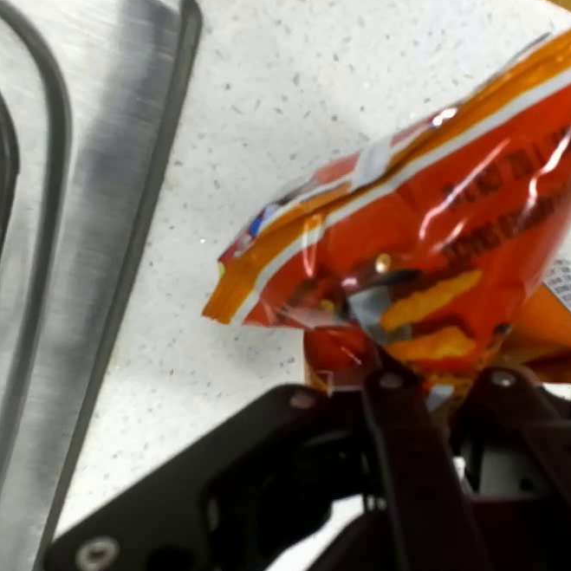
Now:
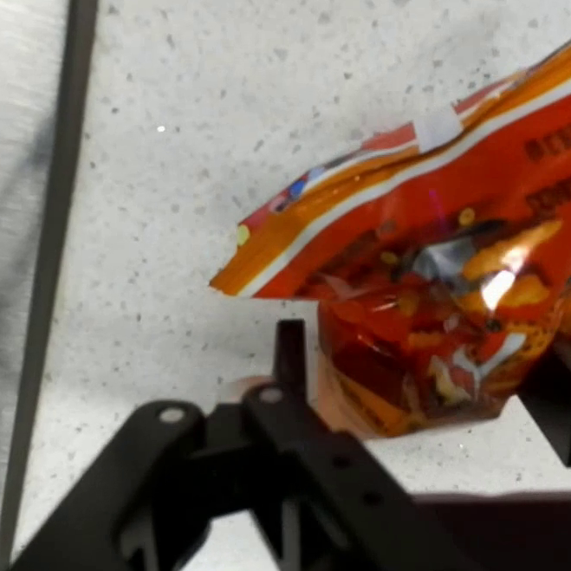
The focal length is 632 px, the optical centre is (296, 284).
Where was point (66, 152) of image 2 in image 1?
[133, 255]
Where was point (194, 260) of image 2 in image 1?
[219, 331]
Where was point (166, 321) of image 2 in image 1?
[193, 375]
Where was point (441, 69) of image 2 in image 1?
hidden
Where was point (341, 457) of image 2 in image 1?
on the gripper
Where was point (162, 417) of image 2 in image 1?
on the gripper
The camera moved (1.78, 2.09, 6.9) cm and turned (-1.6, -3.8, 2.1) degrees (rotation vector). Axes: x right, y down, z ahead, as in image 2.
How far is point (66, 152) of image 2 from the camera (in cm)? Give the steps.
Match in image 1: (133, 255)
Lens distortion: small
Without the rotation = (133, 255) rotated by (1.6, 3.8, -2.1) degrees = (176, 243)
Parallax in x = 176 - 66 = 110 px
Pixels from centre = 176 - 296 = -120 px
Depth = (focal length * move right - pixels from centre * move ahead) / parallax = (632 * 1.78 - (-120) * 6.9) / 110 = (1124.96 - (-828)) / 110 = 1952.96 / 110 = 17.8 cm
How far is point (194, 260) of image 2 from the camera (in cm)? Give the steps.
Match in image 1: (219, 331)
Lens distortion: small
Without the rotation = (219, 331) rotated by (1.6, 3.8, -2.1) degrees = (263, 315)
Parallax in x = 263 - 194 = 69 px
Pixels from centre = 263 - 296 = -33 px
Depth = (focal length * move right - pixels from centre * move ahead) / parallax = (632 * 1.78 - (-33) * 6.9) / 69 = (1124.96 - (-227.7)) / 69 = 1352.66 / 69 = 19.6 cm
